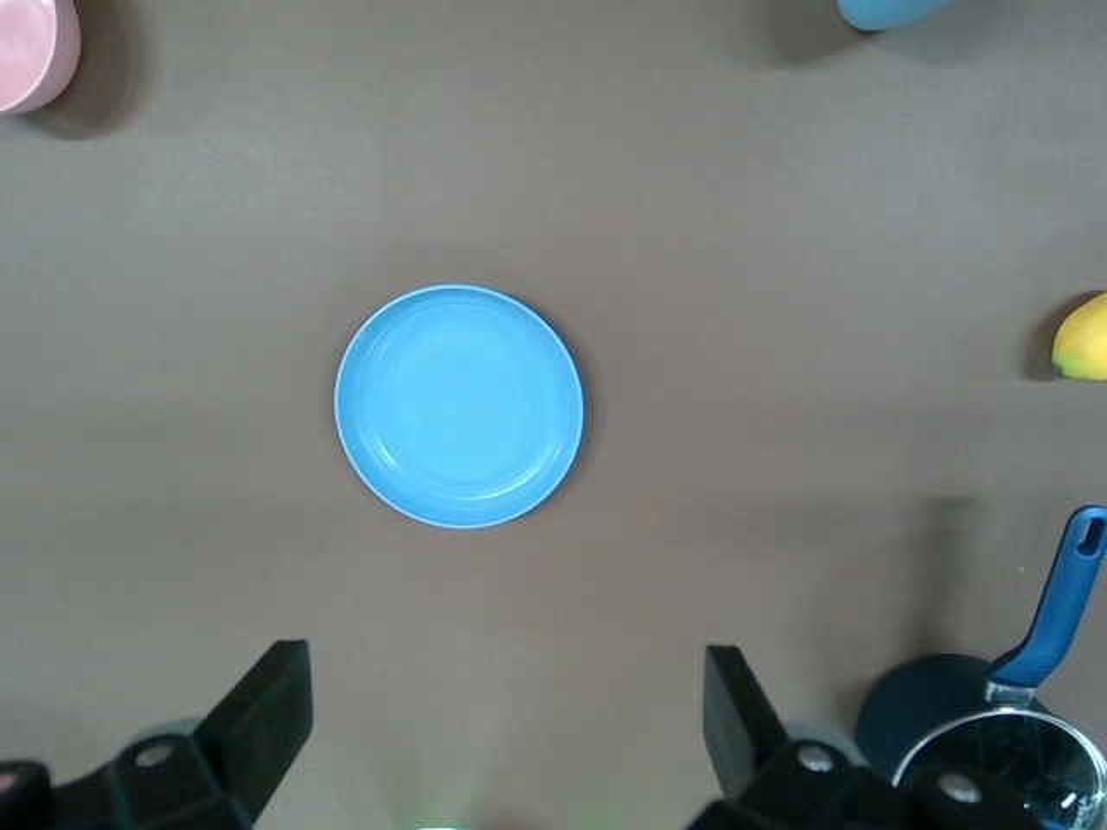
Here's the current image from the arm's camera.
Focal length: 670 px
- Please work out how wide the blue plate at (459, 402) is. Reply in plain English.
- I'd estimate 7.9 in.
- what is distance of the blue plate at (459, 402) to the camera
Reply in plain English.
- The depth is 21.7 in.
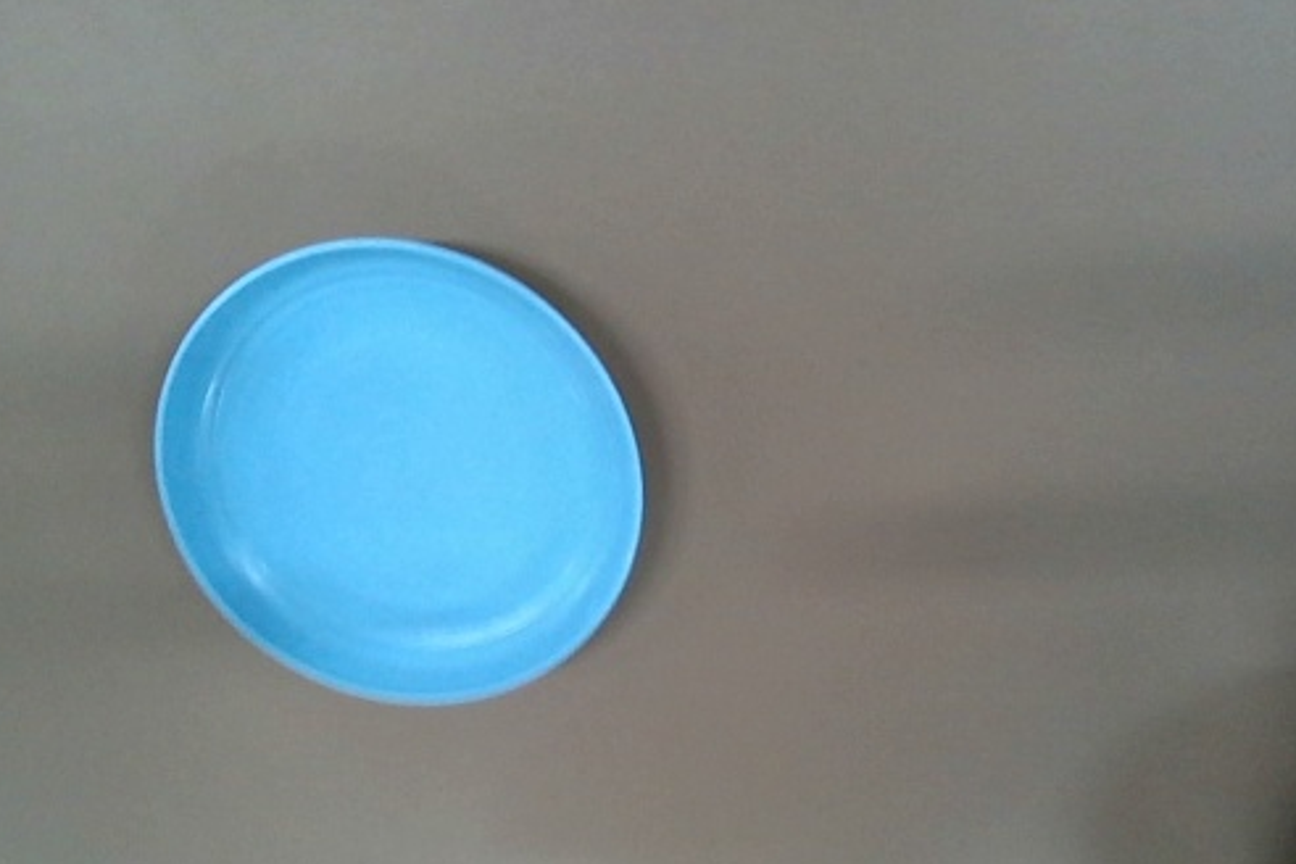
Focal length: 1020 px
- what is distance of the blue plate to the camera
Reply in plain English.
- The depth is 17.0 in.
